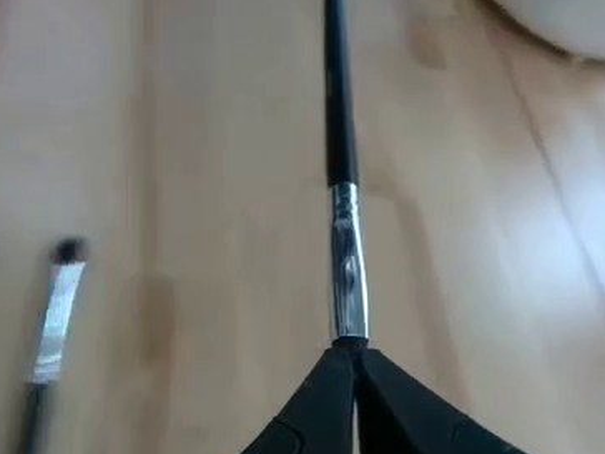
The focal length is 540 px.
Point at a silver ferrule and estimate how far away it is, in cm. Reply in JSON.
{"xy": [65, 271], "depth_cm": 17.7}
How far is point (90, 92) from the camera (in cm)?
21.5
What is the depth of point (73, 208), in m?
0.19
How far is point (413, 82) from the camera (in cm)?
28.9
